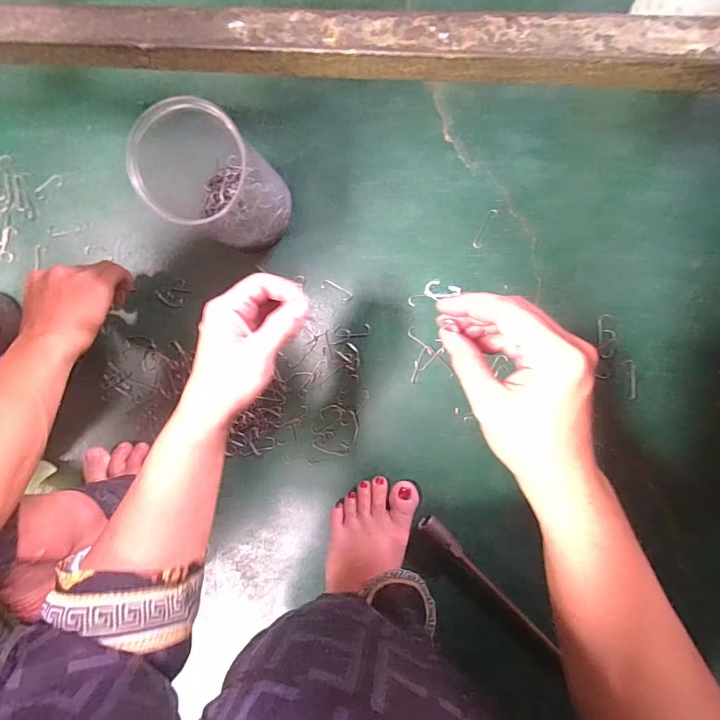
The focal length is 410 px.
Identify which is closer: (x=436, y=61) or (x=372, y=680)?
(x=372, y=680)

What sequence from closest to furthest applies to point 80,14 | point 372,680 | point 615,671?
point 372,680, point 615,671, point 80,14

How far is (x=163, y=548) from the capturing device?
275mm

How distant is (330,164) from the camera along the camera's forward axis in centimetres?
45.9

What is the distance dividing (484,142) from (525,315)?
301 millimetres

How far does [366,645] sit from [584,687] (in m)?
0.138

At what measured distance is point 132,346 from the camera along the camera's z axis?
1.681 feet

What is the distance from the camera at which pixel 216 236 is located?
0.429 metres

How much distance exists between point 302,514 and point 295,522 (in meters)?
0.014

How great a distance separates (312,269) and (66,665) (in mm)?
380

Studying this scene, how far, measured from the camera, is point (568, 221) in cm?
42.3

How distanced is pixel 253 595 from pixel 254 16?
57.5 cm

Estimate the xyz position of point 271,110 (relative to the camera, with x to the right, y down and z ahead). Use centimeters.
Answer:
(-10.0, -28.1, 46.5)

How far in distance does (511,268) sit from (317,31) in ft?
0.897

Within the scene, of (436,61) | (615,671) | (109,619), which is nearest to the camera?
(615,671)

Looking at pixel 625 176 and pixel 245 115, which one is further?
pixel 245 115

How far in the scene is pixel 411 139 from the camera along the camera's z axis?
44.5 cm

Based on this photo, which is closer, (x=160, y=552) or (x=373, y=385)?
(x=160, y=552)

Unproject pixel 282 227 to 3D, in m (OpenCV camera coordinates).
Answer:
(-0.086, -0.147, 0.459)

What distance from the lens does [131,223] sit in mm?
500

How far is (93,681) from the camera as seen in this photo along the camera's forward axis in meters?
0.204

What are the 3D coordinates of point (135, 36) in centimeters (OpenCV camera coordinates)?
(-16.7, -24.2, 30.9)

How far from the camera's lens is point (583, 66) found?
0.889 ft
